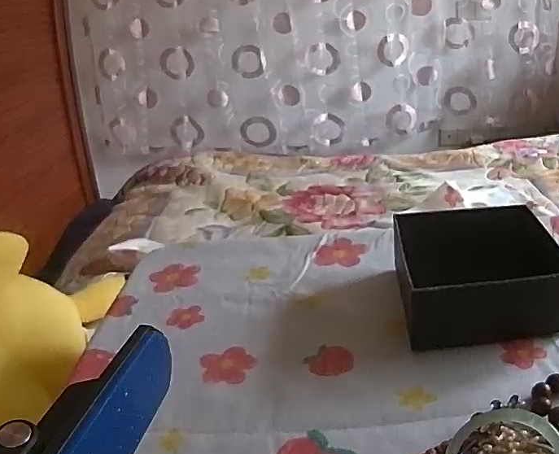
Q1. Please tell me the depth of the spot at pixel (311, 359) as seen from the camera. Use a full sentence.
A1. The spot at pixel (311, 359) lies at roughly 0.37 metres from the camera.

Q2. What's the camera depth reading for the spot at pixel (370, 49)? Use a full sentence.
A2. From the viewpoint of this photo, the spot at pixel (370, 49) is 2.06 metres away.

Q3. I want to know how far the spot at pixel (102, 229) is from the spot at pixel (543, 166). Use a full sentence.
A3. The segment joining the spot at pixel (102, 229) and the spot at pixel (543, 166) has a length of 1.20 metres.

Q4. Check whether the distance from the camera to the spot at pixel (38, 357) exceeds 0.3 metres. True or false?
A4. True.

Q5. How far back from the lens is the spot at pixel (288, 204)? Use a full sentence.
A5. The depth of the spot at pixel (288, 204) is 1.29 metres.

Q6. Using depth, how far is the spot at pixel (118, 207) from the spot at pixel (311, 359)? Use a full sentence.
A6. A straight line from the spot at pixel (118, 207) to the spot at pixel (311, 359) would be 1.04 metres long.

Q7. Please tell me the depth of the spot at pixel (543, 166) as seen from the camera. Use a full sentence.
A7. In camera coordinates, the spot at pixel (543, 166) has a depth of 1.27 metres.

